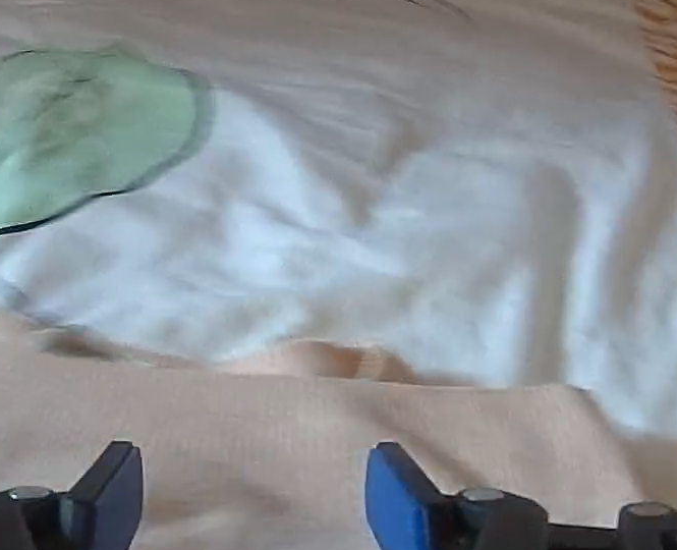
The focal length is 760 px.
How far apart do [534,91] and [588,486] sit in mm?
343

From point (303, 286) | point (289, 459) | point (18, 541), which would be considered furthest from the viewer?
point (303, 286)

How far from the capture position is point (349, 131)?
406 millimetres

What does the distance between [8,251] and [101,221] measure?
0.144 feet

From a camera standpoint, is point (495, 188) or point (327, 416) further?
point (495, 188)

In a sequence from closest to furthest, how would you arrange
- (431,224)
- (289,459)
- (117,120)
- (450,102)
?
(289,459) < (431,224) < (117,120) < (450,102)

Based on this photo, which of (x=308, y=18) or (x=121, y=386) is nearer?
(x=121, y=386)

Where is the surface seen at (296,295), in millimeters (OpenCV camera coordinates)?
(-16, 8, 288)

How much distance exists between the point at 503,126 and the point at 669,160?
0.10 metres

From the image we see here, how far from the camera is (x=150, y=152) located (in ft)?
1.24

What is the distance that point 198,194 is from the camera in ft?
1.14

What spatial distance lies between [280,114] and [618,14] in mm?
443

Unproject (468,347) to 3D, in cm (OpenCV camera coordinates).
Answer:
(4.7, 2.6, 27.2)

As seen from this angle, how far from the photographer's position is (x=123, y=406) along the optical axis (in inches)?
8.53

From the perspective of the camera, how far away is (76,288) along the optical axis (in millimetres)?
285

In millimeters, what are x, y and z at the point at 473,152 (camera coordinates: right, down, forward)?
(74, -66, 405)

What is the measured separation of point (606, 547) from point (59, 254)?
0.27 m

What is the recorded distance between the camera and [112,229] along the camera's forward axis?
320mm

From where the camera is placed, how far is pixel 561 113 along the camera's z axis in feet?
1.53

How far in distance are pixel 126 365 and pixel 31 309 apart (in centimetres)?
6.2

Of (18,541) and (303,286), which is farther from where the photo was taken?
(303,286)

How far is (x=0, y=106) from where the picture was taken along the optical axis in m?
0.44

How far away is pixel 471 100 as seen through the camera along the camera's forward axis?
0.47m
